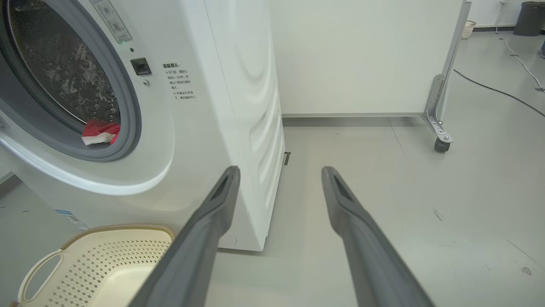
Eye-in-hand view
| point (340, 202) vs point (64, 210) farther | point (64, 210) |
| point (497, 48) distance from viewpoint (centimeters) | 157.2 |
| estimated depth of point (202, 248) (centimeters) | 6.6 |
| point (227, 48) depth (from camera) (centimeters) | 30.6 |
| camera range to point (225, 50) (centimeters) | 30.0 |
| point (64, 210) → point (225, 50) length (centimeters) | 60.1 |
